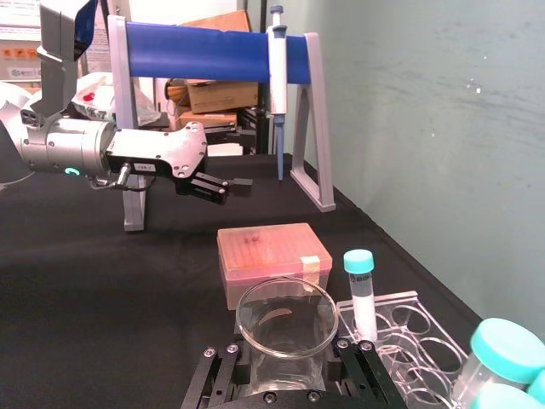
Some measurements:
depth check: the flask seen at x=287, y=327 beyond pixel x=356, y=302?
no
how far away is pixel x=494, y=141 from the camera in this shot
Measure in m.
around 0.625 m
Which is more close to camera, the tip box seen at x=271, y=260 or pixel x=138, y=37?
the tip box seen at x=271, y=260
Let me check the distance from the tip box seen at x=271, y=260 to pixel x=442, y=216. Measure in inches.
around 22.1 in
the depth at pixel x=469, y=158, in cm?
around 67.7 cm
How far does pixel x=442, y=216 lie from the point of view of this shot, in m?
around 0.760 m
